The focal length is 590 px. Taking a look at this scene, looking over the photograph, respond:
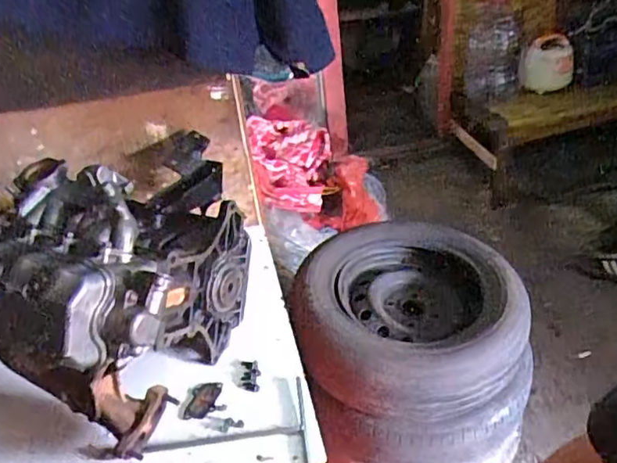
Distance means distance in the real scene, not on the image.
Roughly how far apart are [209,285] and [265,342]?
0.163m

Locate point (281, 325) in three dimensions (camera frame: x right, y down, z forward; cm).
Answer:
(-4.9, 17.0, 105.7)

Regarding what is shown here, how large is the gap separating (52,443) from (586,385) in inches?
54.77

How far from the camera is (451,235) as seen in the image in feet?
4.463

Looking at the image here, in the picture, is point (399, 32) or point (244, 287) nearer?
point (244, 287)

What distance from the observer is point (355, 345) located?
1.158m

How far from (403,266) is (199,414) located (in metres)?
0.653

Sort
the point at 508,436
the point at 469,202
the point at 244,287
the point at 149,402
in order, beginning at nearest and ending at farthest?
the point at 149,402
the point at 244,287
the point at 508,436
the point at 469,202

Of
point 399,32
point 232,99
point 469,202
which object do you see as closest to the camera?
point 232,99

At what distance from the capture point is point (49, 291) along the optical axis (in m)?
0.714

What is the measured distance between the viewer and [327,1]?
7.361 feet

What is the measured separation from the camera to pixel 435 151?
2.260 m

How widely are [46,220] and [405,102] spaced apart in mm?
1494

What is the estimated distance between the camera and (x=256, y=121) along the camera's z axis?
2240 millimetres

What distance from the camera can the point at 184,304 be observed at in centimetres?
90.9

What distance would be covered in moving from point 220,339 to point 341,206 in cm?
122.8

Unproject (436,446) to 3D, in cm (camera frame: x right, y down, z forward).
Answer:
(26.8, 45.0, 122.2)

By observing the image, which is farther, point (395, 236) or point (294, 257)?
point (294, 257)

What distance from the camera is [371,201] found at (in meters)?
2.168

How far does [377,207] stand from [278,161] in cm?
40.4

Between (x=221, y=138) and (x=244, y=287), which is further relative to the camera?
(x=221, y=138)

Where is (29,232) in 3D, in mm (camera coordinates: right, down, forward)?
(-395, 2, 828)

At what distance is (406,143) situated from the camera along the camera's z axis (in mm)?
2366
